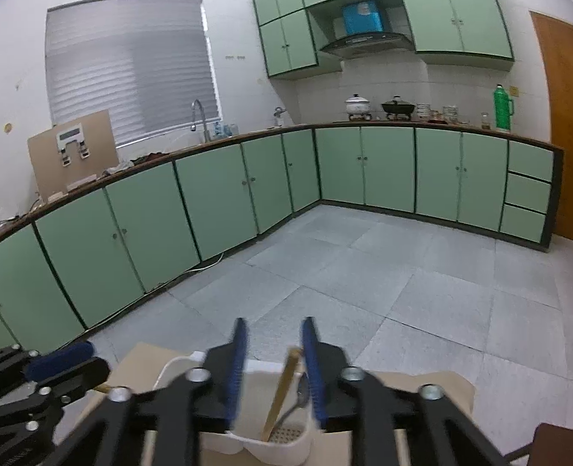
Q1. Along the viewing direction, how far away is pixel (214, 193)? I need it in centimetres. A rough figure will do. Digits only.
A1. 163

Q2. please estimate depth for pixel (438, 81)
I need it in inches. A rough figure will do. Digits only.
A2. 69

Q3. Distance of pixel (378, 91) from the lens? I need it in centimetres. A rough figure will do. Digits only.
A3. 219

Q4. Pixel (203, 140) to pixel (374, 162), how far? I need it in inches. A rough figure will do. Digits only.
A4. 57

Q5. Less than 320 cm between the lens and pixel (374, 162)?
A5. Yes.

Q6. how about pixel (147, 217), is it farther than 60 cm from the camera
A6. Yes.

